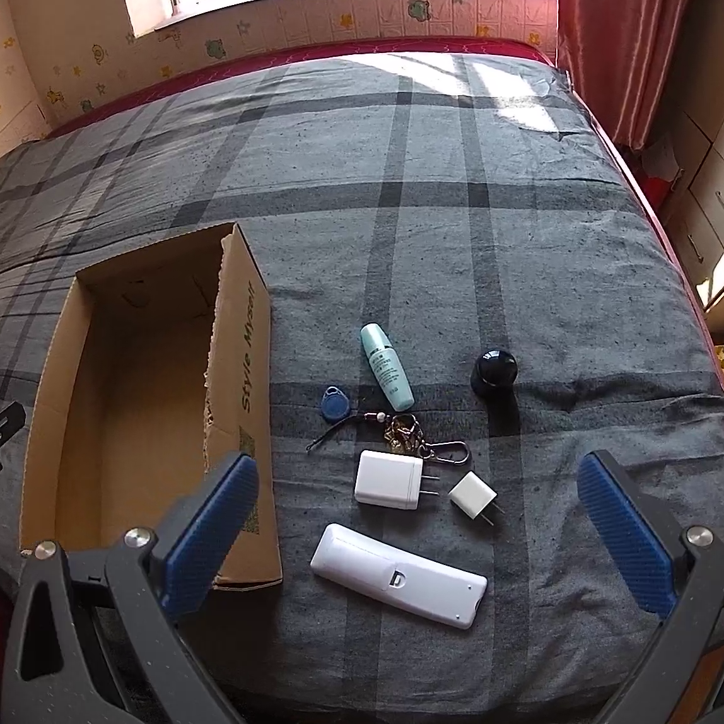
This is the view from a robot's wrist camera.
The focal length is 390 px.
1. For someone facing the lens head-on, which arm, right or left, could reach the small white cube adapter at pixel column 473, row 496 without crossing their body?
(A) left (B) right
(A)
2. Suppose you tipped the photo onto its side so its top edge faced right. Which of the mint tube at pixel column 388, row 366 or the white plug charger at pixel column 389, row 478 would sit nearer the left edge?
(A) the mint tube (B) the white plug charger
(B)
